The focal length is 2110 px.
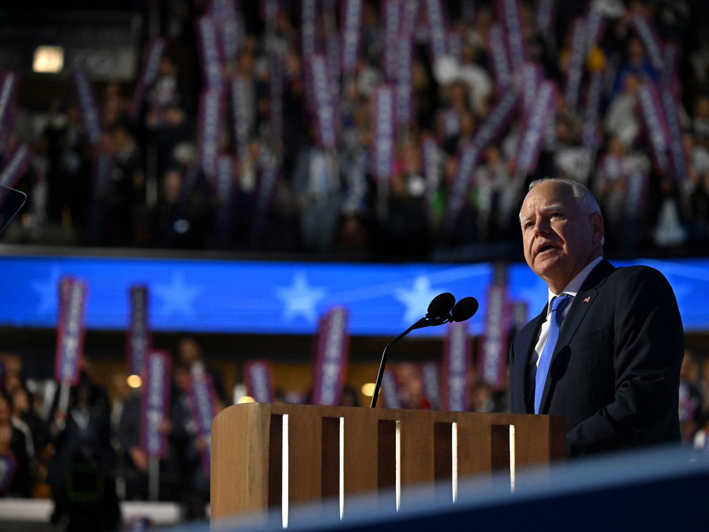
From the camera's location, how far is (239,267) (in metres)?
14.8

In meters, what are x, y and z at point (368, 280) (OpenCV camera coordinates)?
(0.10, 0.10, 14.79)

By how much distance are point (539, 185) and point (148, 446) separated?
9.94m

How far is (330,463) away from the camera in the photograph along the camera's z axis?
123 inches

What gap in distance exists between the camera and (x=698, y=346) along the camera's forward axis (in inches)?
548

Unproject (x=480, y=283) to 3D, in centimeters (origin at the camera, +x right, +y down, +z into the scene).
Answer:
(87, 12, 1448)

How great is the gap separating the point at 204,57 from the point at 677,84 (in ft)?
12.3

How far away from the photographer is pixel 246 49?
670 inches

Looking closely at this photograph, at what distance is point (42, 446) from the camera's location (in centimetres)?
1353

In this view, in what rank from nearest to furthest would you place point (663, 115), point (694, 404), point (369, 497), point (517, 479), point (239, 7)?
point (517, 479) → point (369, 497) → point (694, 404) → point (663, 115) → point (239, 7)

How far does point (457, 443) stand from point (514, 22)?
14.3 metres

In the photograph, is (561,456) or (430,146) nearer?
(561,456)

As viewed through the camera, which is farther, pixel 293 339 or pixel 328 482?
pixel 293 339

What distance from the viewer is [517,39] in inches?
670

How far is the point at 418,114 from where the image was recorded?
16.6 meters

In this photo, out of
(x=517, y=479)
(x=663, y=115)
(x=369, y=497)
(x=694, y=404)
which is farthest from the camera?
(x=663, y=115)

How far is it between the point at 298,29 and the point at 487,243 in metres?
4.03

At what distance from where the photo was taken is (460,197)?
15.1 meters

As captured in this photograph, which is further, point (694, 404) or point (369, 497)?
point (694, 404)

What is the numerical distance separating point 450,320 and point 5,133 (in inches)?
456

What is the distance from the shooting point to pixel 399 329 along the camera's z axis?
14.9 metres

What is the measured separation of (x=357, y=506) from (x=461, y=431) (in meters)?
1.70

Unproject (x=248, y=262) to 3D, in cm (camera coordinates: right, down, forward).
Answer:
(-75, -2, 1482)
